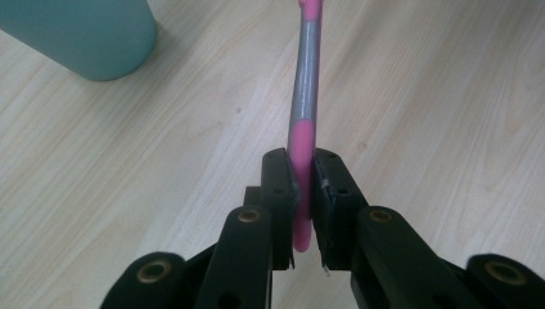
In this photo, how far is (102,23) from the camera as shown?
5.82 inches

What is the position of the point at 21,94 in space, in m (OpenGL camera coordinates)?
(-0.172, 0.041, -0.190)

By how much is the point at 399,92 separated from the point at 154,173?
0.173 meters

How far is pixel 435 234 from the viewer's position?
169mm

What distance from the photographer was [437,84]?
19.3 cm

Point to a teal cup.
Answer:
(82, 35)

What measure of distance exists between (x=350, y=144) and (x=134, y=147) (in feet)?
0.466

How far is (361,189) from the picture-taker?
17.6 centimetres

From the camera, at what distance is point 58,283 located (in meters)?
0.164

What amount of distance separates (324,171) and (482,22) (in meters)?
0.215

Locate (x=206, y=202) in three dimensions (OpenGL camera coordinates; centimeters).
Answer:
(-4.1, -3.1, -17.5)

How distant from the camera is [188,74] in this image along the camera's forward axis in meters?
0.195

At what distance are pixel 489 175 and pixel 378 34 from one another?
12.1 centimetres

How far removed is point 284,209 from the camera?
0.070m

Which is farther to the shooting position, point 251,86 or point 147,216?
point 251,86

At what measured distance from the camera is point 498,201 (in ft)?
0.570

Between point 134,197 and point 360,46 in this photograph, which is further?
point 360,46
